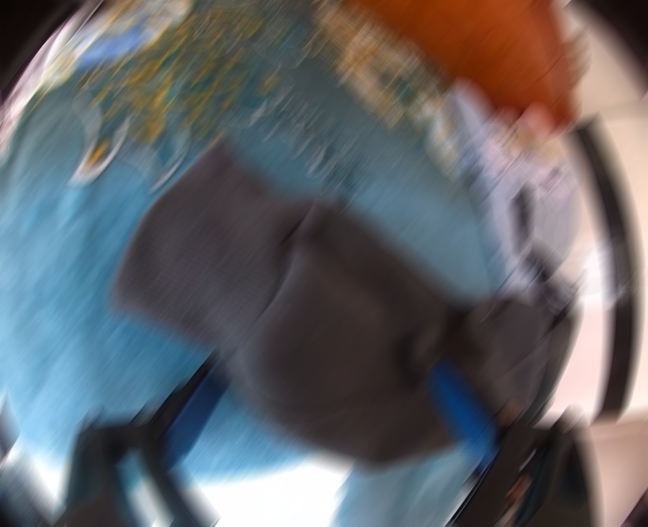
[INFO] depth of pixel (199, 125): 10.8 cm
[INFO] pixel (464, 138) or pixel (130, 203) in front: Pixel (130, 203)
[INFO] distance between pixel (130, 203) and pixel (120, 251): 2.4 cm
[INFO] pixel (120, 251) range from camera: 8.2 cm
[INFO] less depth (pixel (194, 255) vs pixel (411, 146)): Pixel (194, 255)
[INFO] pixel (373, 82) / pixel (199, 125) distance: 26.8 cm
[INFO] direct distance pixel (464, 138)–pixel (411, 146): 28.8 cm
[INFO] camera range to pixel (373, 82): 25.1 cm
